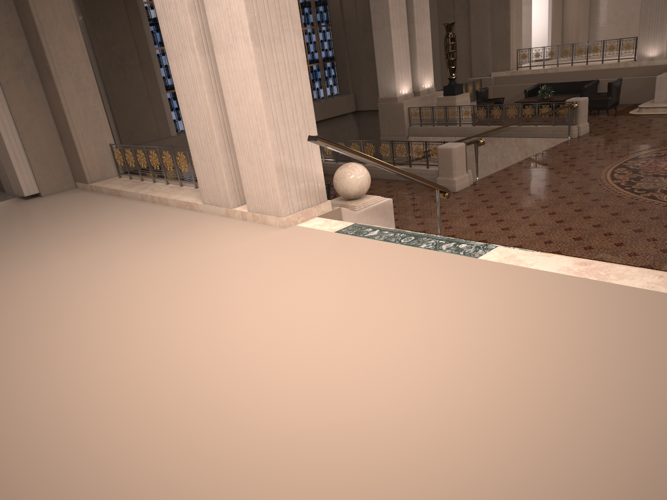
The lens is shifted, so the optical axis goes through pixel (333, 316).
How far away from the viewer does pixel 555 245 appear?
296 inches

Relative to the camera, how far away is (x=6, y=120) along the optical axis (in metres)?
10.1

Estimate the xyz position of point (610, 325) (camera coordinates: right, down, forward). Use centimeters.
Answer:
(174, 6, 362)

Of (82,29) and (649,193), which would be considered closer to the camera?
(649,193)

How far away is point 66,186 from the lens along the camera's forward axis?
10.9 metres

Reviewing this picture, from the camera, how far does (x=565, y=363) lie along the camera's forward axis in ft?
10.8

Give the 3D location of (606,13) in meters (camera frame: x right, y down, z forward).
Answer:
(10.04, -11.10, 21.09)

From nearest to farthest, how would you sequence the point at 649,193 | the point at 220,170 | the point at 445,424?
the point at 445,424 → the point at 220,170 → the point at 649,193

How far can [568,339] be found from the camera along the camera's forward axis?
3.53 meters

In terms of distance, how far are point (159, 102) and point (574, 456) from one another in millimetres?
18949

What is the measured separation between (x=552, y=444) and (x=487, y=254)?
8.43ft

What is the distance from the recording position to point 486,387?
3.20 m

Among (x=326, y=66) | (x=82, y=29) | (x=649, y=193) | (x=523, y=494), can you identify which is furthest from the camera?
(x=326, y=66)

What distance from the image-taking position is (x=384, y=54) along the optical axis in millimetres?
16226

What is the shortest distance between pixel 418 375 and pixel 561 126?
476 inches

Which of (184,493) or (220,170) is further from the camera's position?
(220,170)

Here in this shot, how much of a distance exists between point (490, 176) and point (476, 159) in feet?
1.88

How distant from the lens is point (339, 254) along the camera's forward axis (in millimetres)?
5508

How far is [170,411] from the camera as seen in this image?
3.45m

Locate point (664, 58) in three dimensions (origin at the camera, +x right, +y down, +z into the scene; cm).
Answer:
(890, -692, 1545)

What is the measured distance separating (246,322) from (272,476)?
1.83 meters

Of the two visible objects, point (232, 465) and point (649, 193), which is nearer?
point (232, 465)

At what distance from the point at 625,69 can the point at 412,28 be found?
6.09m
